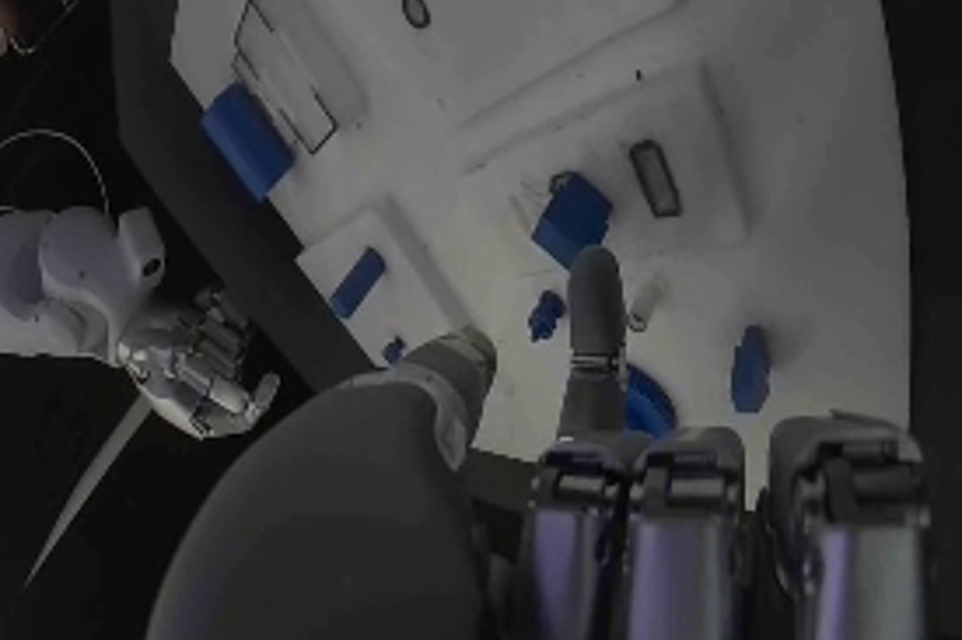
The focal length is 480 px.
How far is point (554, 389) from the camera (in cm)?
29.9
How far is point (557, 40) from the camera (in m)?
0.135
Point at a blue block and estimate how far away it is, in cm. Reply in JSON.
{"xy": [236, 124], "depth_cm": 25.0}
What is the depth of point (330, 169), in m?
0.270
